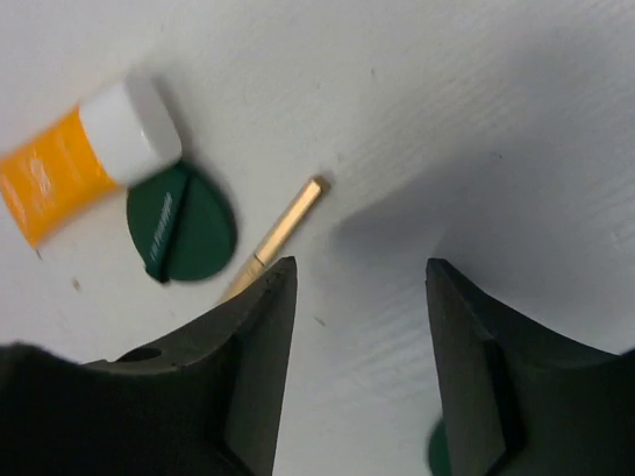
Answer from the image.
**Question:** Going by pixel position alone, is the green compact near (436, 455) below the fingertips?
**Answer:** Yes

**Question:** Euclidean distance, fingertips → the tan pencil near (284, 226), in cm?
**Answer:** Approx. 3.4 cm

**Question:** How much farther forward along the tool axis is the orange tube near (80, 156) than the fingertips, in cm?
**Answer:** Approx. 4.3 cm

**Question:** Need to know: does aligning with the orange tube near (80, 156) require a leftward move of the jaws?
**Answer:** Yes

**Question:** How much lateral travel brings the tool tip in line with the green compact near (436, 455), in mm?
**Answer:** Right by 28 mm

